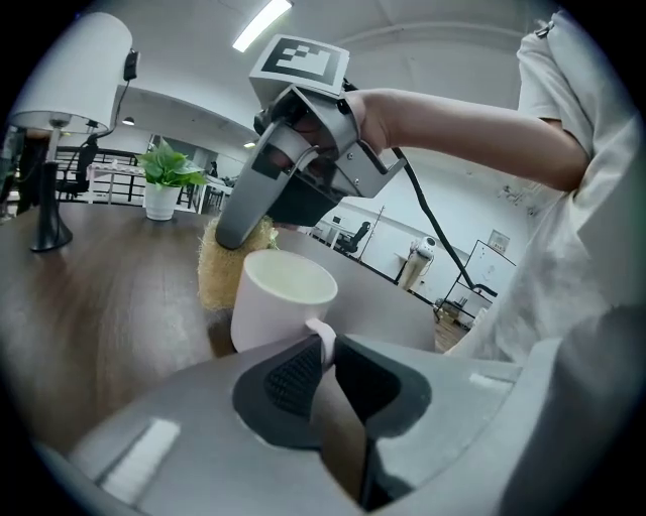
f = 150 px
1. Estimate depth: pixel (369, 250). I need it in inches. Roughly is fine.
Roughly 157 inches.
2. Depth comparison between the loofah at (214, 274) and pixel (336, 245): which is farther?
Pixel (336, 245).
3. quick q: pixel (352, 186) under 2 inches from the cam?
No.
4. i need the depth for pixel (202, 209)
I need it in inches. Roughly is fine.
Roughly 103 inches.
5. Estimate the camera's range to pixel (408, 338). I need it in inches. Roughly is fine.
Roughly 10 inches.
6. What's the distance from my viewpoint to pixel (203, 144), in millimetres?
Roughly 2565 millimetres.
